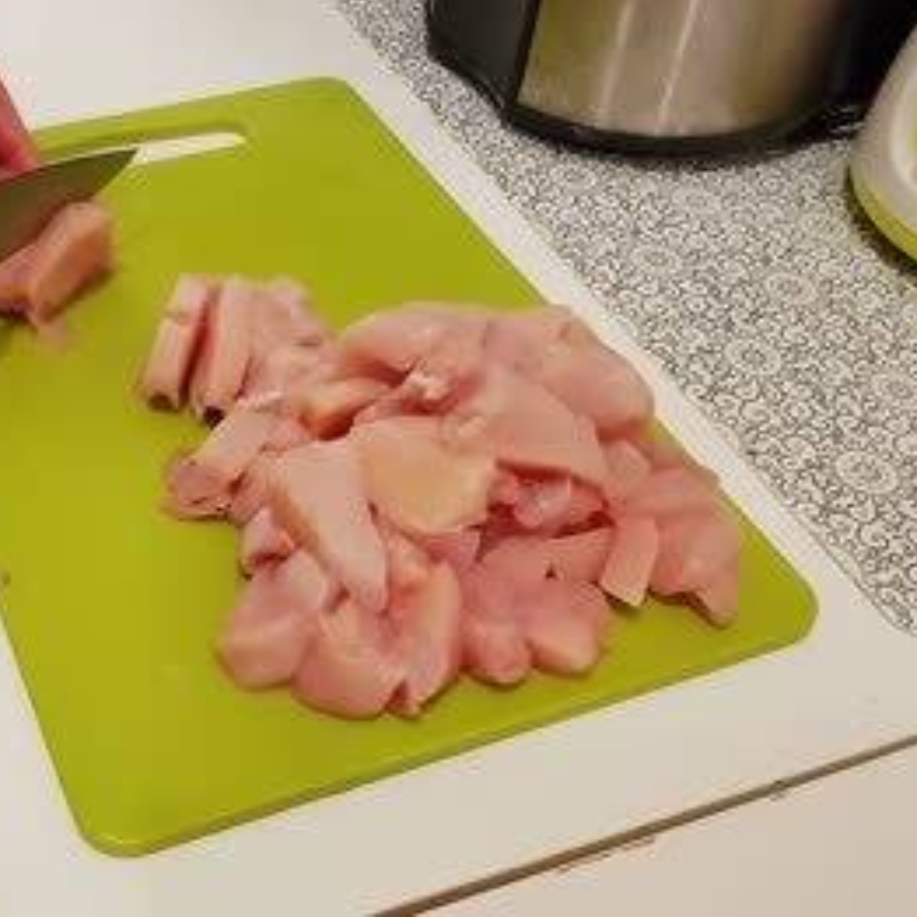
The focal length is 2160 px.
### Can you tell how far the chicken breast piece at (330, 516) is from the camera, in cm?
77.8

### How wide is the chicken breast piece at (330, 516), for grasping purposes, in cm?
3.1

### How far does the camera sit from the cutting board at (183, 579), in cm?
81.3

